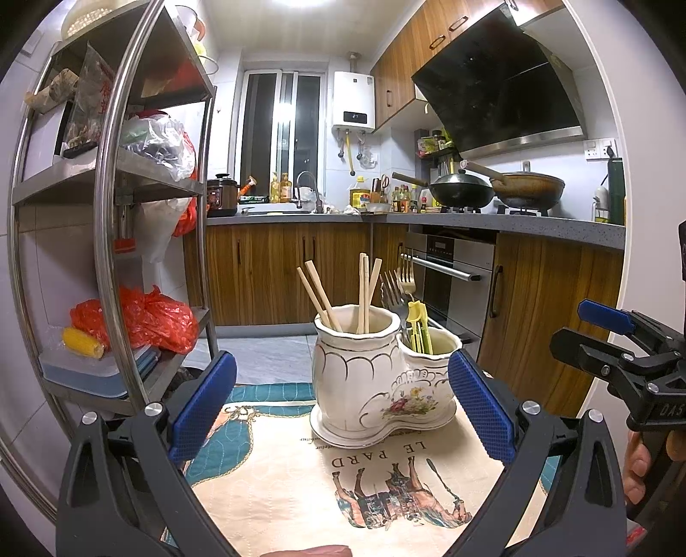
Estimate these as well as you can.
Comparing the spot at pixel (407, 59) and the spot at pixel (463, 452), the more distant object is the spot at pixel (407, 59).
Measured point to point, the spot at pixel (214, 145) and the spot at pixel (244, 117) are 0.48 m apart.
Of the pair the spot at pixel (214, 145) and the spot at pixel (410, 215), the one farther out is the spot at pixel (214, 145).
The straight-line distance between the spot at pixel (410, 215) and the spot at pixel (407, 59) is 1.19 m.
Of the spot at pixel (354, 247) and the spot at pixel (378, 349), the camera is farther from the spot at pixel (354, 247).
